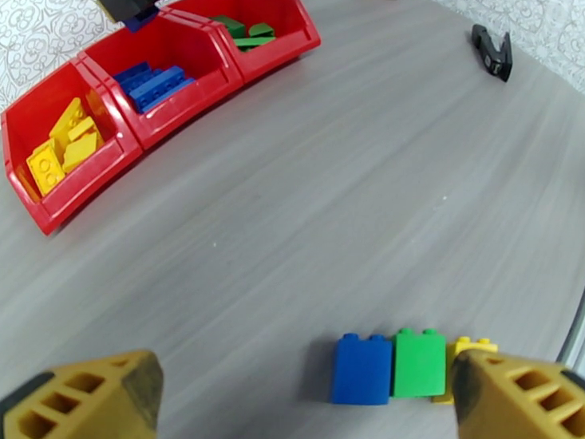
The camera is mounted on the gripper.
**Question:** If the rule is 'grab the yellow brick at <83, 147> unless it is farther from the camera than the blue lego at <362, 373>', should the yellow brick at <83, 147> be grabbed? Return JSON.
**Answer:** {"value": "no"}

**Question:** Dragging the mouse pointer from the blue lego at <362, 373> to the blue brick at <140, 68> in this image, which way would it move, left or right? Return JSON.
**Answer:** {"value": "left"}

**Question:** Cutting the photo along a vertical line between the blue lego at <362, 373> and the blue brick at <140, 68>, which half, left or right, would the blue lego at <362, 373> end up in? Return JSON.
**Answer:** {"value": "right"}

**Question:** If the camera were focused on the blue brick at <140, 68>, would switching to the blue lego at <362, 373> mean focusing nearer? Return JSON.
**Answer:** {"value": "yes"}

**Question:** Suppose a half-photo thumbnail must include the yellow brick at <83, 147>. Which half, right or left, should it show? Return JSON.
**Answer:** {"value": "left"}

